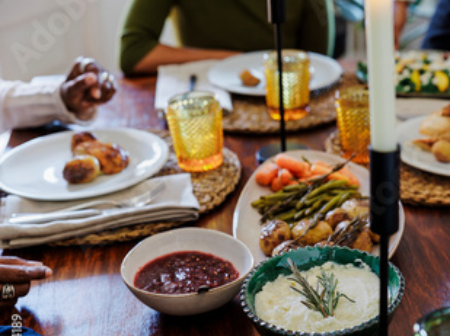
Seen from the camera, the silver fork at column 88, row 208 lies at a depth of 133 centimeters.
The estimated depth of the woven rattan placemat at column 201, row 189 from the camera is 141 centimeters.
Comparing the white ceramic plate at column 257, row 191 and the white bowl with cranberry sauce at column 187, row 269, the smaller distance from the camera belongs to the white bowl with cranberry sauce.
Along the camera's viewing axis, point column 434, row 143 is 153 centimeters out.
